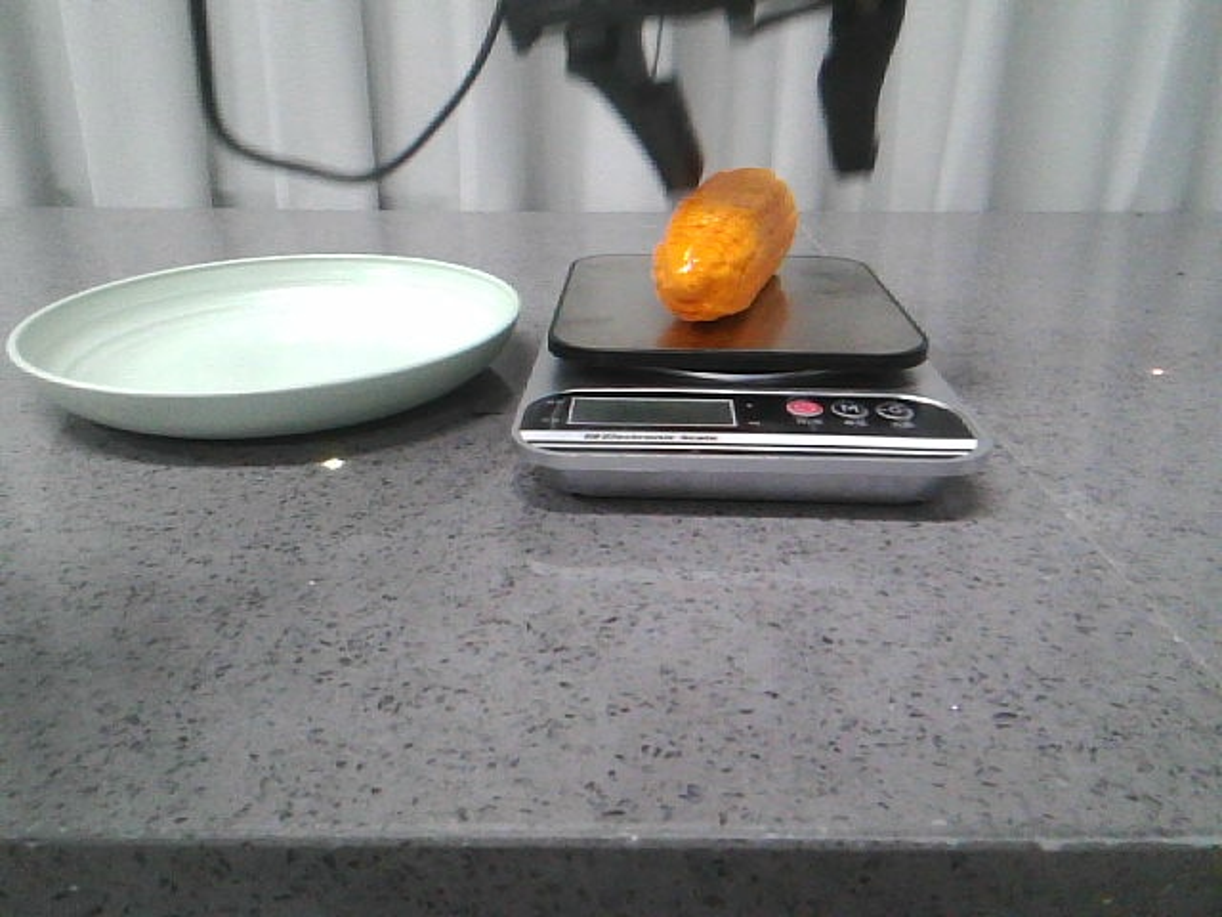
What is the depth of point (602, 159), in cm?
76.6
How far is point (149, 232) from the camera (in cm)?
77.1
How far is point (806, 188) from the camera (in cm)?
75.4
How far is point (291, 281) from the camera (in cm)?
47.9
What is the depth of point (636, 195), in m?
0.76
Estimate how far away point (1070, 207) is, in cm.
81.4
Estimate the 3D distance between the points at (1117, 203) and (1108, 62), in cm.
11.8
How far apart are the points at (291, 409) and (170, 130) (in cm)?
55.4
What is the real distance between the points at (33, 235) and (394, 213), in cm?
29.8
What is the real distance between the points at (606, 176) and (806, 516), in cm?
54.3
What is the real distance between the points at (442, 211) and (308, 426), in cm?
52.8
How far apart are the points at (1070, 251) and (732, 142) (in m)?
0.31
